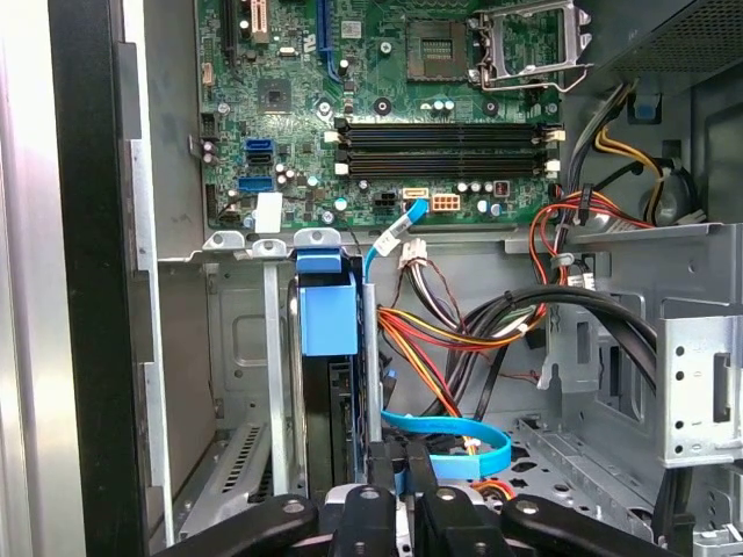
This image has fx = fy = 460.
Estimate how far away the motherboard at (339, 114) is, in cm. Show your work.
Actual size ≈ 24.1 cm
Edge pixels: (201, 114), (558, 114)
Apparent size = 558 - 201 = 357 px
Depth = focal length · actual size / apparent size = 460 · 24.1 / 357 = 31.1 cm
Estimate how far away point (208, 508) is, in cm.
20.3
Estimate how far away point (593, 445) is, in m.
0.294
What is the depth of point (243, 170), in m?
0.301
